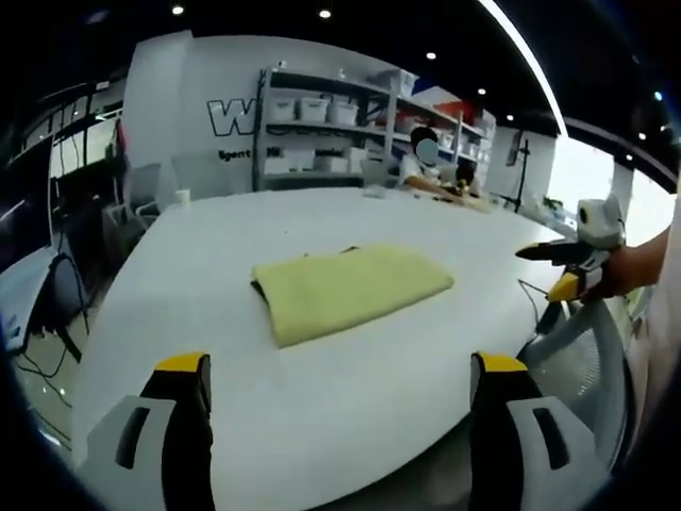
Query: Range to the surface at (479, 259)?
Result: 59cm
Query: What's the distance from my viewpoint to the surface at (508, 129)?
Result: 376cm
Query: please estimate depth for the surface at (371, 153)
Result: 287cm
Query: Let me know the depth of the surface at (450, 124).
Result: 315cm
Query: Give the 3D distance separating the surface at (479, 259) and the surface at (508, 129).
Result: 567cm
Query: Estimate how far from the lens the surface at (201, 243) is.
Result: 52cm
